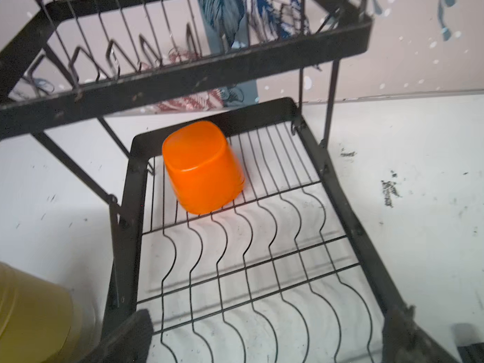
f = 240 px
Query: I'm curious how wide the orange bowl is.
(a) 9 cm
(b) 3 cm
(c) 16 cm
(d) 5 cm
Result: a
